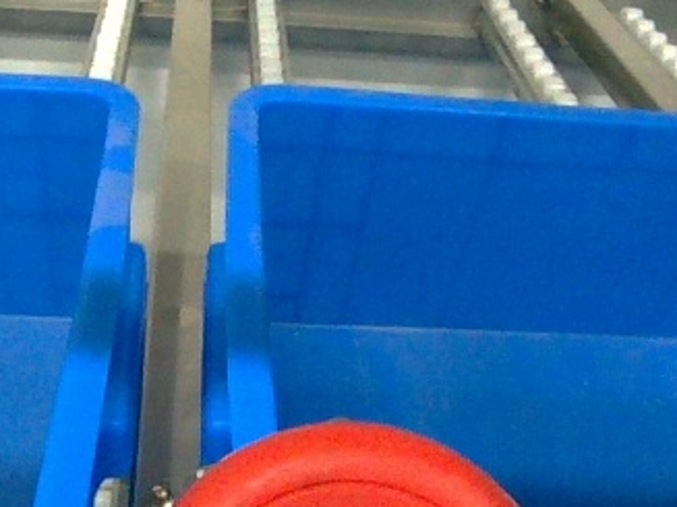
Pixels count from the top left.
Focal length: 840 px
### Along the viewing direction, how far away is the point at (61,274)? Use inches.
The depth is 18.7 in.

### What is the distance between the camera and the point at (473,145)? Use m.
Approximately 0.459 m.

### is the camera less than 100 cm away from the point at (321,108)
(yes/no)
Yes

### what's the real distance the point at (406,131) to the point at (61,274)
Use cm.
Close to 21.0 cm.

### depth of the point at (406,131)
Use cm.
It's about 44.9 cm away.

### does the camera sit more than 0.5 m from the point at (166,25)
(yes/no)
Yes

